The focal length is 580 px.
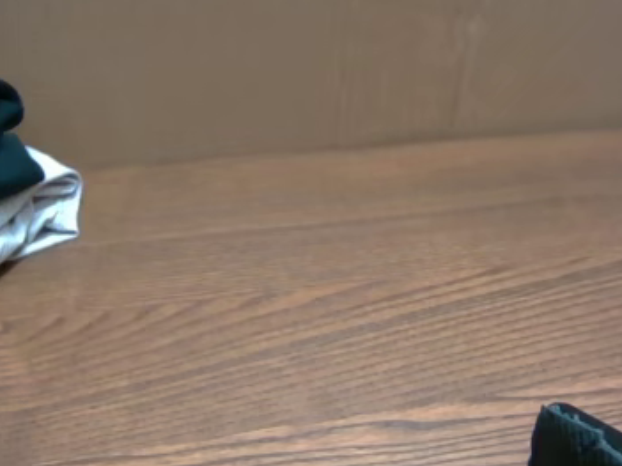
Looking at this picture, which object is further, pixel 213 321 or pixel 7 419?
pixel 213 321

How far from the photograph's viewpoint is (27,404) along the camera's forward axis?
311mm

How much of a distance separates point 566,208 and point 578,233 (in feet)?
0.150

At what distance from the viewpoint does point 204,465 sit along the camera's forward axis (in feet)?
0.945

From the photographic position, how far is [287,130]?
0.627m

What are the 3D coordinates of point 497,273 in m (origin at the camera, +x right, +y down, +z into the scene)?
(0.140, 0.031, 0.452)

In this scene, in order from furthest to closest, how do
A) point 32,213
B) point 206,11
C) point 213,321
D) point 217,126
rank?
point 217,126 → point 206,11 → point 32,213 → point 213,321

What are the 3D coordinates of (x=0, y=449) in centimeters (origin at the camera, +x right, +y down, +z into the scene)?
(-16.0, 11.2, 28.5)

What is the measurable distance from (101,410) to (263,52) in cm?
38.6

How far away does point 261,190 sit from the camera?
21.96 inches

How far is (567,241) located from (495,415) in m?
0.225

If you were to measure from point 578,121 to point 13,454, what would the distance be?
2.344 ft

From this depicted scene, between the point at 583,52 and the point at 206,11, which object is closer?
the point at 206,11

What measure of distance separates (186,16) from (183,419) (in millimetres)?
377

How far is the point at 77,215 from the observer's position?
0.485m

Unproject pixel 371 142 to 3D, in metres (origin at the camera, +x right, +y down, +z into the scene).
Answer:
(0.067, -0.104, 0.668)

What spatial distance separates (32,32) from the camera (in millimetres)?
495

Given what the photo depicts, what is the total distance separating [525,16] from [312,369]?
488 mm

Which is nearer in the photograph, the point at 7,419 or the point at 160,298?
the point at 7,419

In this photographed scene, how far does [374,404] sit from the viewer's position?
0.330 metres

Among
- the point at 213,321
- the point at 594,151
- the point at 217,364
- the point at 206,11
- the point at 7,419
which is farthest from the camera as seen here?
the point at 594,151

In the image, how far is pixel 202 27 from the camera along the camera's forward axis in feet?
1.763

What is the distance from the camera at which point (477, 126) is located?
702 millimetres
